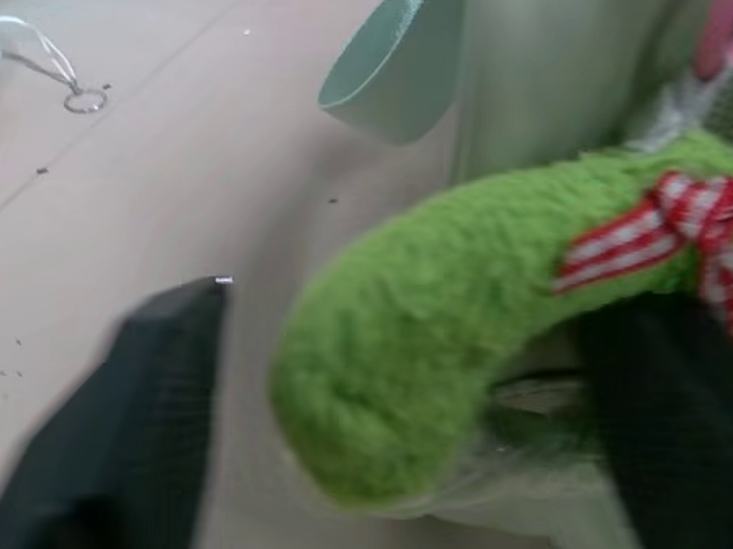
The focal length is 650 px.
Query: What's the depth to the spot at pixel [38, 258]? Measure in centimetres. Just the number.
Result: 21.3
Query: How much more remote from the camera is the spot at pixel [61, 309] than the spot at pixel [328, 363]? Measure in centimetres. Just the number.
Result: 12.6
Query: which one closer to camera, the green plush keychain at [472, 306] or the spot at pixel [64, 237]?
Result: green plush keychain at [472, 306]
